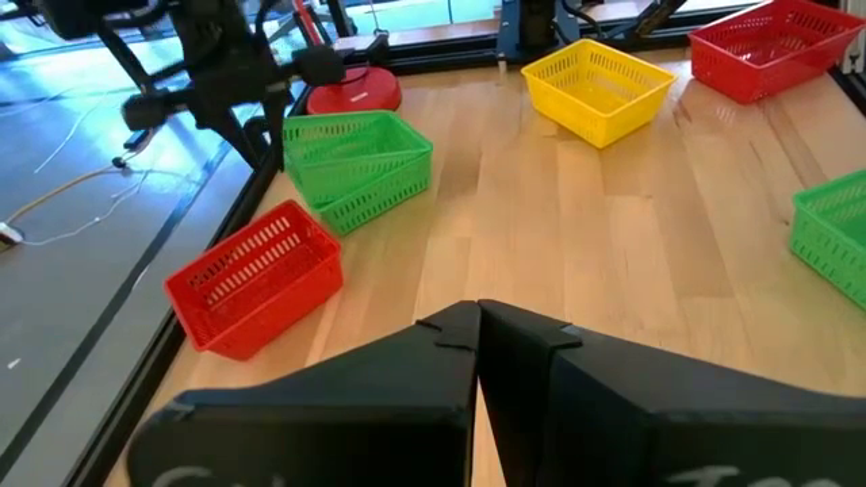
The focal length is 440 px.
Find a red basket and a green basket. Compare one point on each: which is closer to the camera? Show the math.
Red basket: at (265, 276), depth ≈ 49.0 cm
Green basket: at (347, 148), depth ≈ 57.4 cm
Compare the depths: 49.0 < 57.4
Answer: red basket
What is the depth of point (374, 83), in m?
0.694
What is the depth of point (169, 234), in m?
2.088
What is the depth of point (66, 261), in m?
2.088
